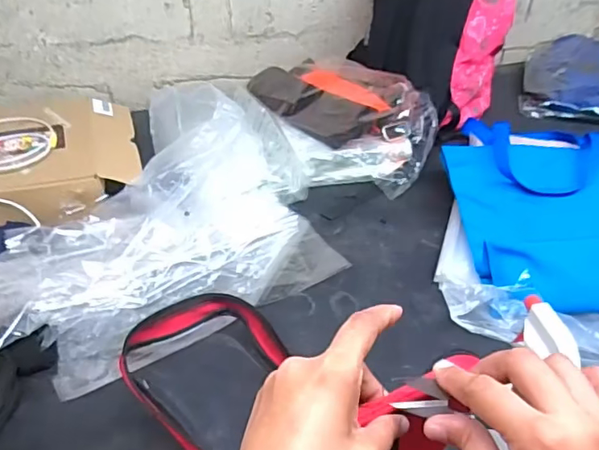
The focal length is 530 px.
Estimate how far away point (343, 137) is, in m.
0.92
